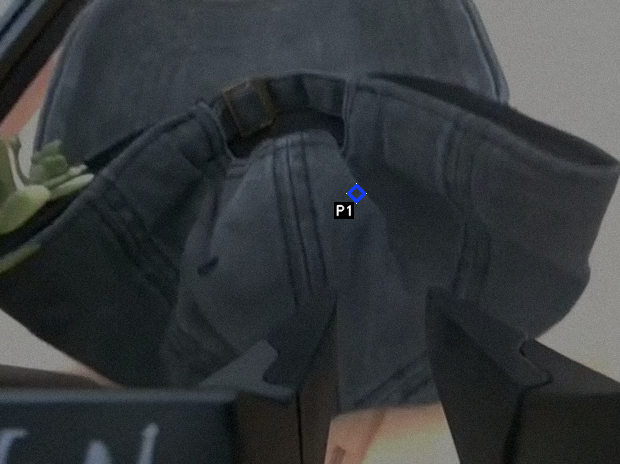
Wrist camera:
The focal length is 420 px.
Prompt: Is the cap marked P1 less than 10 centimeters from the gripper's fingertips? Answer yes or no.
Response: yes

